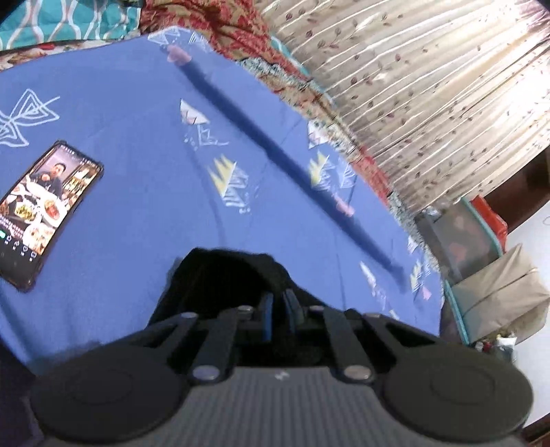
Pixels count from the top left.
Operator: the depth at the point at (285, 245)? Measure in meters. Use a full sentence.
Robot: The point at (285, 245) appears at a camera distance of 0.434 m.
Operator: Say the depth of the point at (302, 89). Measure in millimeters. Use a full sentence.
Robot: From where the picture was taken, the point at (302, 89) is about 903 mm away.
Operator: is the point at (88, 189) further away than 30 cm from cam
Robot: no
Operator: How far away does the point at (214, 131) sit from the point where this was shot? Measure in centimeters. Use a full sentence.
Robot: The distance from the camera to the point at (214, 131) is 45.6 cm.
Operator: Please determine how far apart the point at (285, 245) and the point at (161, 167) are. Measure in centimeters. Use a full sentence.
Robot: A straight line from the point at (285, 245) to the point at (161, 167) would be 23.7 cm long.
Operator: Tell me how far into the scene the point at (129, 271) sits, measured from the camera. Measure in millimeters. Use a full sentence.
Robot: The distance between the lens and the point at (129, 271) is 195 mm.
